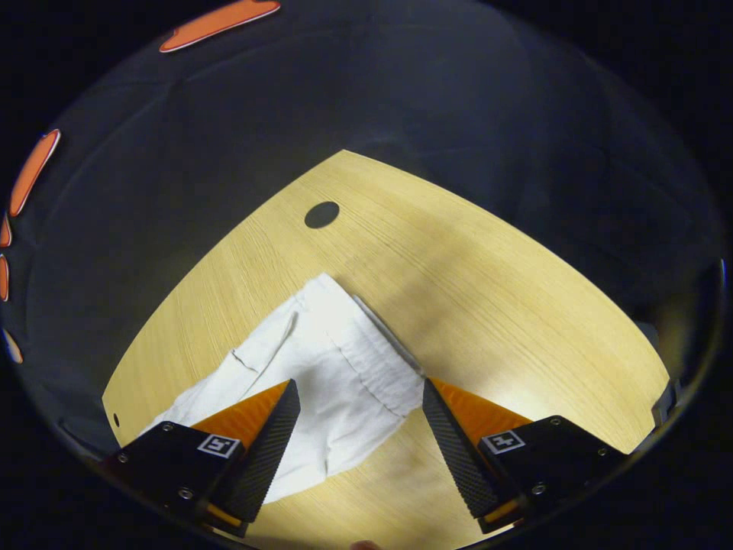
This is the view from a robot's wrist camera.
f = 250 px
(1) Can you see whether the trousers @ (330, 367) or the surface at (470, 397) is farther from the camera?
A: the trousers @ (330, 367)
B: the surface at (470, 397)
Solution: A
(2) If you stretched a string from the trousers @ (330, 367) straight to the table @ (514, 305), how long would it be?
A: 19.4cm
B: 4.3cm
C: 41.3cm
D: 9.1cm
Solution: A
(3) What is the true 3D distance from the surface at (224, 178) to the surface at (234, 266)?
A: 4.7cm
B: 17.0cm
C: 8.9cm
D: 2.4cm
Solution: B
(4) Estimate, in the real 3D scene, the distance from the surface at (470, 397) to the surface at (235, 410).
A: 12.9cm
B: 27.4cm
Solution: A
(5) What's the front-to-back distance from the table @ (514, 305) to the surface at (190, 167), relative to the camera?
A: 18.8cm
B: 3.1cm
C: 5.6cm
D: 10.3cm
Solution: C
